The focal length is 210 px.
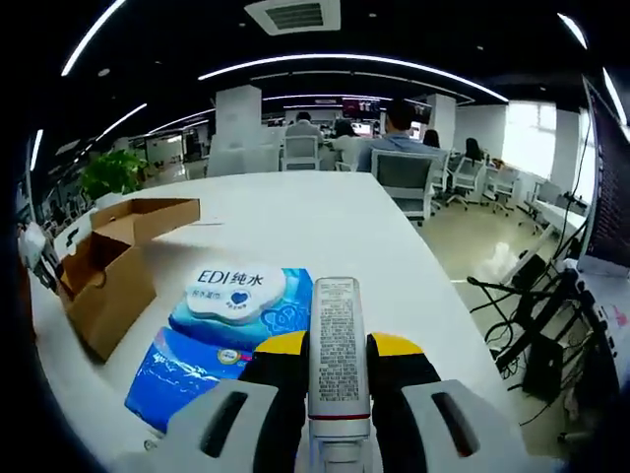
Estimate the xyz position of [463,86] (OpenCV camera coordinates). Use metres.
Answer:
(3.086, -3.561, 3.034)

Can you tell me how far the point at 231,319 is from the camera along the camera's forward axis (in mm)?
148

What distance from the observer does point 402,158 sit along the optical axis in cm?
121.7

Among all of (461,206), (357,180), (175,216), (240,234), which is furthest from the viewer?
(461,206)

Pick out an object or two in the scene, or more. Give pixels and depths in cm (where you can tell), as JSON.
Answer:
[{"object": "white desk", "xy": [325, 212], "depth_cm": 51.2}, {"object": "potted plant", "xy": [110, 173]}, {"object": "white tube", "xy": [338, 345], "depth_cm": 9.4}]

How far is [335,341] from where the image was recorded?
96 millimetres

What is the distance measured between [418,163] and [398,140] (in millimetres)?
206

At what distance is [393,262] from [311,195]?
1.258 feet

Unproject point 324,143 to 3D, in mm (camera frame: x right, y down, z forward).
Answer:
(-71, -1305, 2593)

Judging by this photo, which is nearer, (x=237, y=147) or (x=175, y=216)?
(x=175, y=216)

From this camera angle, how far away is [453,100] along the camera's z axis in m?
3.685

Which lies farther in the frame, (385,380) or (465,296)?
(465,296)

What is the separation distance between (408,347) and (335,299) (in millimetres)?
50

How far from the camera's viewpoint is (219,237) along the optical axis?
0.396m

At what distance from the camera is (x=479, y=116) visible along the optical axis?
3313 mm

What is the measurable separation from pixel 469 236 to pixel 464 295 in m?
1.102

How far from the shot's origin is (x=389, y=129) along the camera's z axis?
3.934 ft

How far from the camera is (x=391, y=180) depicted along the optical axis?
1369 mm
